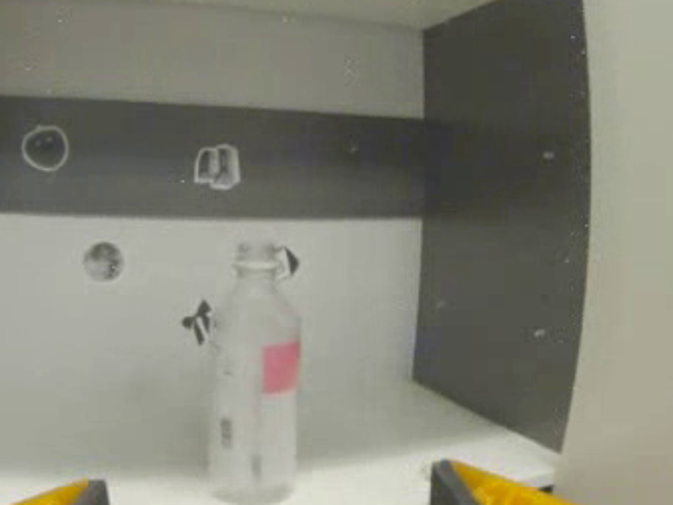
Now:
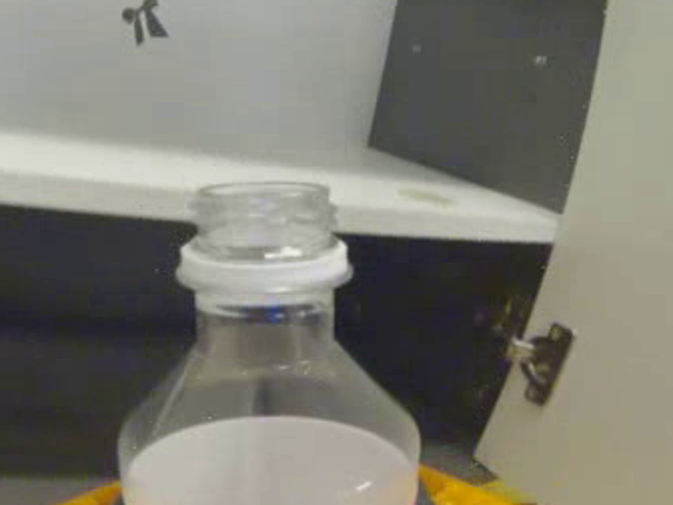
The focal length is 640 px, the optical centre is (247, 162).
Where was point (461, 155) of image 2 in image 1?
[491, 392]
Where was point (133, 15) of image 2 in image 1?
[191, 317]
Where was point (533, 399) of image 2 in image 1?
out of view
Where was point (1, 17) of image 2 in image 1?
[80, 335]
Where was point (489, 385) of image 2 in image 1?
out of view
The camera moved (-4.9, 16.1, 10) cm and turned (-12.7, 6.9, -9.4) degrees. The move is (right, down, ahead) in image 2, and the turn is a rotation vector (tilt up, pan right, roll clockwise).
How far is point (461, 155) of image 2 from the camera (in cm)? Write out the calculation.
Match in image 1: (491, 392)
Lens distortion: too large to triangulate
Estimated depth ≈ 49.9 cm
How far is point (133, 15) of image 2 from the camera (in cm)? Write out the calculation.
Match in image 1: (191, 317)
Lens distortion: too large to triangulate
Estimated depth ≈ 52.6 cm
